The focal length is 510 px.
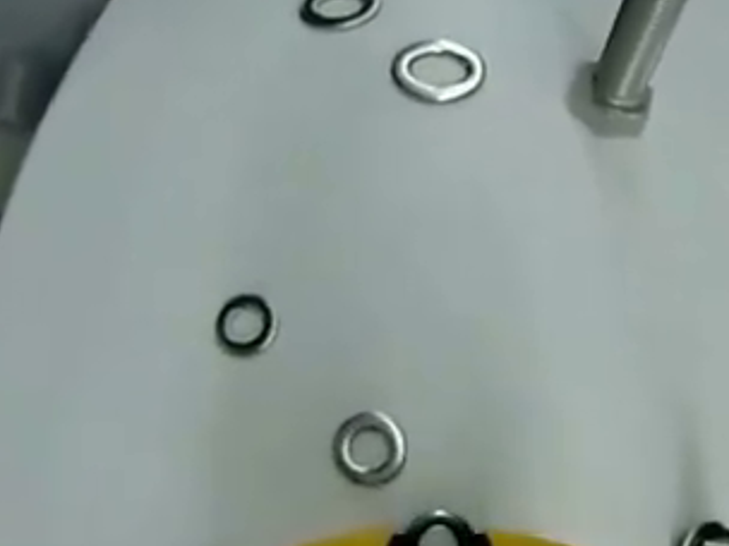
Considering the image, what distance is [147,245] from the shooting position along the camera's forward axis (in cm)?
16.4

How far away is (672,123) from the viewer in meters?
0.169

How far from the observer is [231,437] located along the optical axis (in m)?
0.134

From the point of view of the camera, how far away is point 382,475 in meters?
0.125

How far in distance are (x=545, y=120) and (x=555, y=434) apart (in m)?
0.111

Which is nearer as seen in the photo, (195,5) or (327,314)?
(327,314)

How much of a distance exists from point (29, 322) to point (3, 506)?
0.219 ft

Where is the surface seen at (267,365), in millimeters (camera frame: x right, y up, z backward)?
(-28, -26, -142)

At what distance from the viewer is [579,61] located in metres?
0.186

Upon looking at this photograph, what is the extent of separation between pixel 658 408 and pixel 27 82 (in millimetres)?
340

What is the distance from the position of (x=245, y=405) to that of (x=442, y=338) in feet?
0.192

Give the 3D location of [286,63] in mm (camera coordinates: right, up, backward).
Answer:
(-33, 86, -196)

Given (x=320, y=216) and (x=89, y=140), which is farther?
(x=89, y=140)

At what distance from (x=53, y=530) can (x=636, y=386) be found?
18.5 cm

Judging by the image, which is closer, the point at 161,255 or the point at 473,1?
the point at 161,255

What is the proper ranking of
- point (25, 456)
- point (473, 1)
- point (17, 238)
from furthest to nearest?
1. point (473, 1)
2. point (17, 238)
3. point (25, 456)

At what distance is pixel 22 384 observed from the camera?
0.481 feet

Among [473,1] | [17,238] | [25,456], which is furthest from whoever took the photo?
[473,1]

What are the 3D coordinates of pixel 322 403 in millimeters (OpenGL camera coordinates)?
(-12, -35, -135)

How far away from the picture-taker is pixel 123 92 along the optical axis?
20.2cm

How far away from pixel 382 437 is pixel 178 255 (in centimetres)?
8.8

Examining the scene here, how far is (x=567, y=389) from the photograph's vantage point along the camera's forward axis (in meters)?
0.130

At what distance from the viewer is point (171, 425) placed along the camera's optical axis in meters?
0.137
